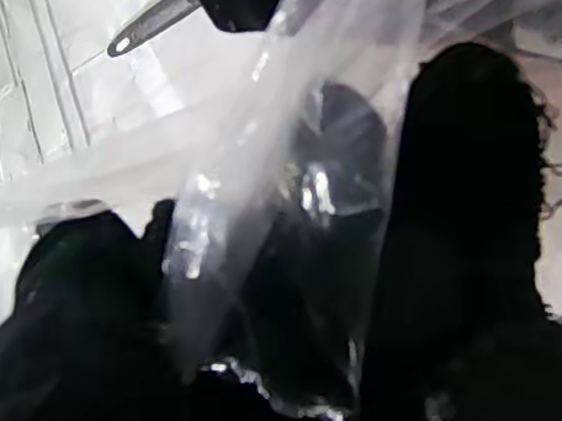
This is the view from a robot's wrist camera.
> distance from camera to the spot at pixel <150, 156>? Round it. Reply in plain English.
It's roughly 59 cm from the lens.
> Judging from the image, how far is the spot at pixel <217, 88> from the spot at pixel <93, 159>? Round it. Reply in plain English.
Close to 13 cm.
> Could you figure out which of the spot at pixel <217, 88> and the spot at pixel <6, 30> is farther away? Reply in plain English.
The spot at pixel <6, 30>, I'd say.
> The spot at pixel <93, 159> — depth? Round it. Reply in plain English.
It's about 61 cm away.
